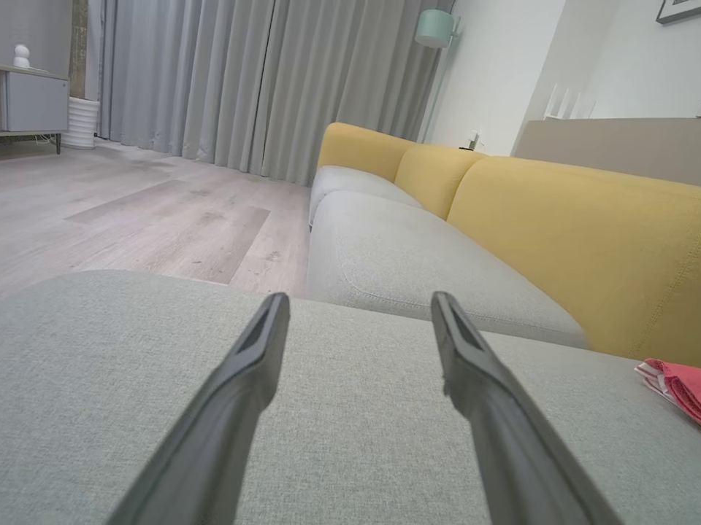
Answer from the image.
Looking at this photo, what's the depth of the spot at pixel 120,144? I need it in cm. 340.4
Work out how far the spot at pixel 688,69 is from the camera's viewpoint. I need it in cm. 116.2
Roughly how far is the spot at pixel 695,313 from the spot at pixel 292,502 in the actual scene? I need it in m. 0.820
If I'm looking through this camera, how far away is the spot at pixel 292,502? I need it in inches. 7.7
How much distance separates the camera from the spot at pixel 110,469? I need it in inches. 7.5
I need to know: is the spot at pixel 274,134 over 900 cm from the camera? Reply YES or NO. NO.
